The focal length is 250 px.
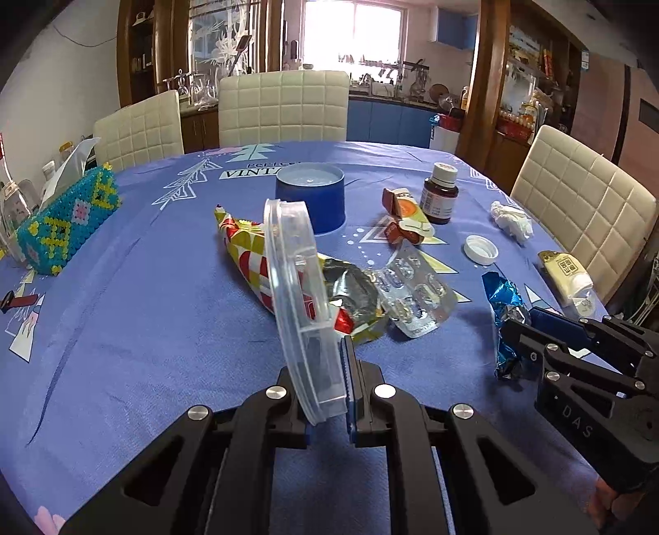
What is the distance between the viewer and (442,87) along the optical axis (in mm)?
2524

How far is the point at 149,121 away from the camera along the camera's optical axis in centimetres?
56.0

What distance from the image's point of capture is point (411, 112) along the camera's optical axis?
2524 mm

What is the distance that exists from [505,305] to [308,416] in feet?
0.50

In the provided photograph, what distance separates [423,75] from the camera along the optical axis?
2.45 metres

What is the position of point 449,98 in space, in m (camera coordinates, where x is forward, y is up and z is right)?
(2.486, 2.464, 1.627)

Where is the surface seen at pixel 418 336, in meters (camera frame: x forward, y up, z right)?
(0.171, -0.041, 0.064)

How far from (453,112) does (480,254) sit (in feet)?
6.54

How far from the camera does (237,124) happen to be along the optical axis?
2.044 ft

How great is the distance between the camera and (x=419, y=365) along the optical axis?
0.15 meters

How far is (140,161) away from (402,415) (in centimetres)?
100.4

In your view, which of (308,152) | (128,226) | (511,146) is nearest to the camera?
(128,226)

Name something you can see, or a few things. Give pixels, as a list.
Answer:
- clear plastic lid (297,296)

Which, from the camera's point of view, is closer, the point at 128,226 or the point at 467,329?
the point at 467,329

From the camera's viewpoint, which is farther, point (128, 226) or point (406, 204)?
point (128, 226)

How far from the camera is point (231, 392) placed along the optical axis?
0.14m

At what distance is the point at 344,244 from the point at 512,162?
189.5cm

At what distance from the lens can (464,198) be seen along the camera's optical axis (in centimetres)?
35.2
